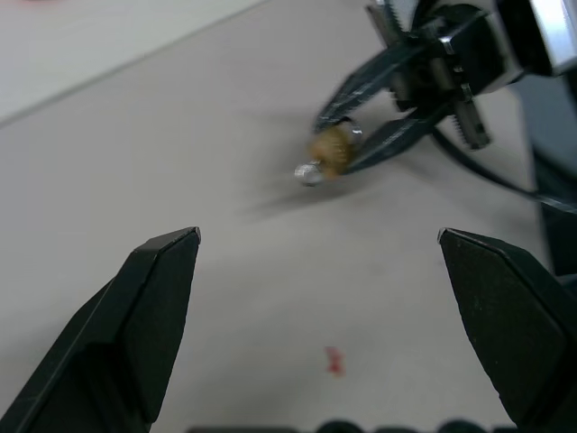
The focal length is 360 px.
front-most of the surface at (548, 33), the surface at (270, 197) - the surface at (548, 33)
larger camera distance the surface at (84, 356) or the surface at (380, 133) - the surface at (380, 133)
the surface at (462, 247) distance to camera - 9.2 cm
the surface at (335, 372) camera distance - 18.0 cm
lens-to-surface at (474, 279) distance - 8.6 cm
